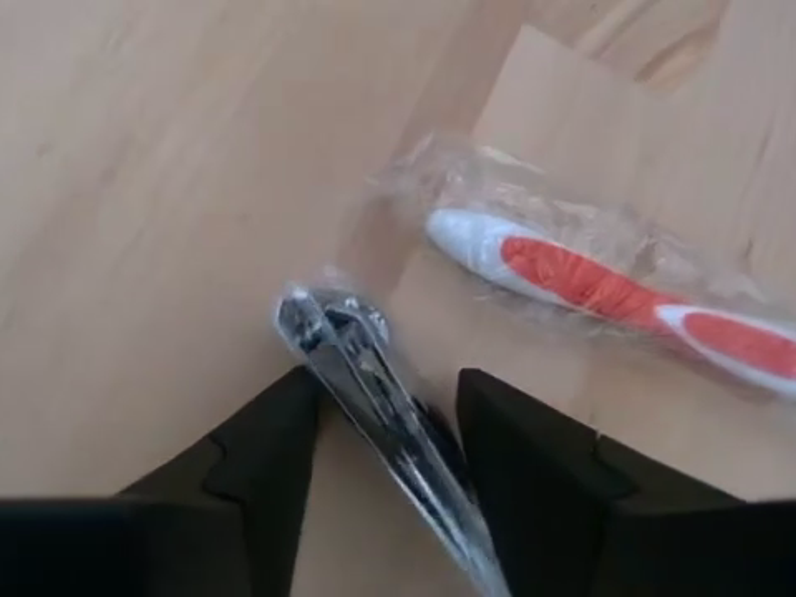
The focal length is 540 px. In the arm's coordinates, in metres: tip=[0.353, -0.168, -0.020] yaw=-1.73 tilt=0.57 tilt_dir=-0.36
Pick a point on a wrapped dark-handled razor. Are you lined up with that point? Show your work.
Wrapped dark-handled razor: pixel (360, 373)
Where the gripper would land: (389, 397)
Gap right in the image ~ -0.009 m
Gap up in the image ~ 0.003 m
Image right, in the arm's axes = (cos(yaw), sin(yaw)) = (cos(-1.73), sin(-1.73)) = (-0.159, -0.987)
Image up, in the arm's axes = (-sin(yaw), cos(yaw)) = (0.987, -0.159)
Move = gap right * image right + gap up * image up = -0.009 * (-0.159, -0.987) + 0.003 * (0.987, -0.159) = (0.004, 0.008) m
New position = tip + move = (0.353, -0.168) + (0.004, 0.008) = (0.357, -0.160) m
Distance to move = sqrt(0.004**2 + 0.008**2) = 0.009 m
Lined up (within 0.02 m)? 0.009 < 0.02, so yes
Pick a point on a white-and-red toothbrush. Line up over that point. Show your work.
White-and-red toothbrush: pixel (634, 299)
Where the gripper would land: (389, 397)
Gap right in the image ~ 0.045 m
Gap up in the image ~ 0.017 m
Image right, in the arm's axes = (cos(yaw), sin(yaw)) = (cos(-1.73), sin(-1.73)) = (-0.159, -0.987)
Image up, in the arm's axes = (-sin(yaw), cos(yaw)) = (0.987, -0.159)
Move = gap right * image right + gap up * image up = 0.045 * (-0.159, -0.987) + 0.017 * (0.987, -0.159) = (0.010, -0.047) m
New position = tip + move = (0.353, -0.168) + (0.010, -0.047) = (0.363, -0.215) m
Distance to move = sqrt(0.010**2 + (-0.047)**2) = 0.048 m
Already lined up (within 0.02 m)? 0.048 >= 0.02, so no
